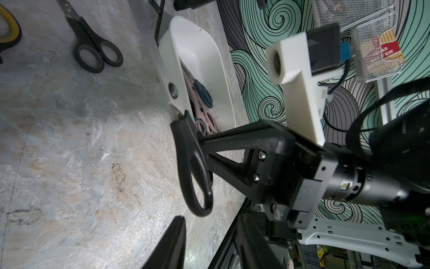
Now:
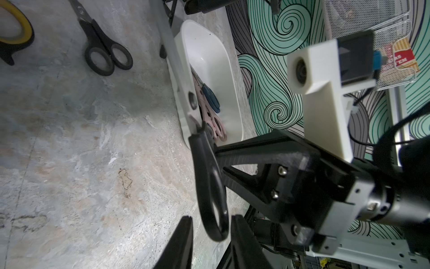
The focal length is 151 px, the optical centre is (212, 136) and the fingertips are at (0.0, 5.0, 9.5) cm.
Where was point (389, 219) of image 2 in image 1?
[362, 198]
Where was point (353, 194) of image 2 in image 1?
[320, 172]
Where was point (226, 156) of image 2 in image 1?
[211, 144]
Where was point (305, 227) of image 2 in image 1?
[281, 205]
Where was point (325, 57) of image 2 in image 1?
[296, 49]
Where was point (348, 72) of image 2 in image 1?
[318, 62]
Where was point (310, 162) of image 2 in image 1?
[285, 146]
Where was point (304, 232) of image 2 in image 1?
[280, 209]
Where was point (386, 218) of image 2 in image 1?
[359, 197]
